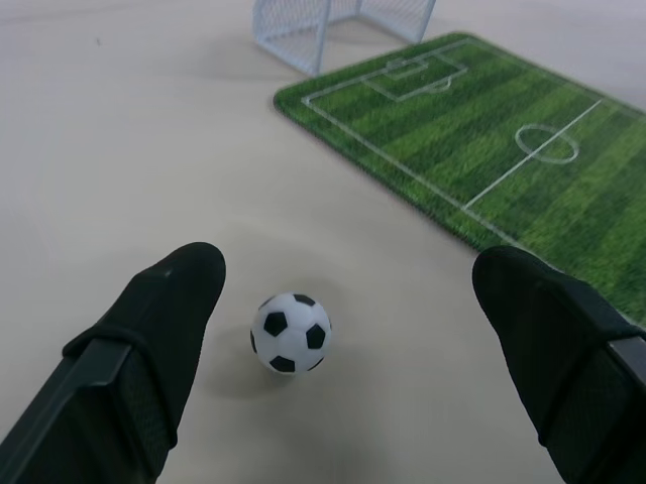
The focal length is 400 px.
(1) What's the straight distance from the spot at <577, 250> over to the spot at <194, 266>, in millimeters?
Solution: Approx. 151 mm
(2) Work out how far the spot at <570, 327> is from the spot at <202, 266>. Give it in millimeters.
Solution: Approx. 77 mm
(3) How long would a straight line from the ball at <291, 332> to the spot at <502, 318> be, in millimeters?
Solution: Approx. 51 mm
